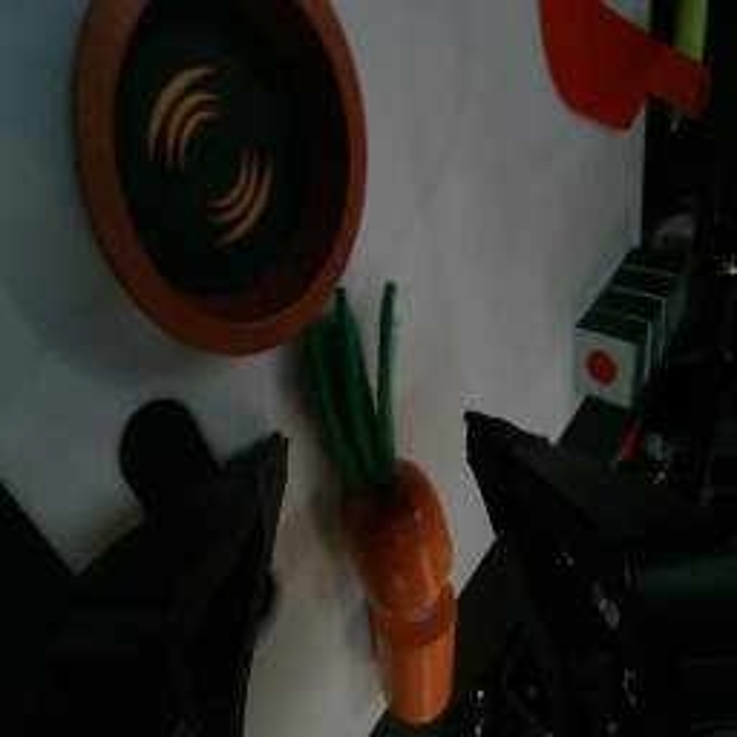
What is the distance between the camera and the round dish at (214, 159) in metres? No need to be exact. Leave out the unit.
0.11
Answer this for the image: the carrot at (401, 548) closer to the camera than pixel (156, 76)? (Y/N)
N
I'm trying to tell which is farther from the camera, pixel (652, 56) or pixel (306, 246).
pixel (652, 56)
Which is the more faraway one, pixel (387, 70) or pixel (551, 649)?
pixel (387, 70)
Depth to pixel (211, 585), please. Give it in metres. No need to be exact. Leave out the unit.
0.09
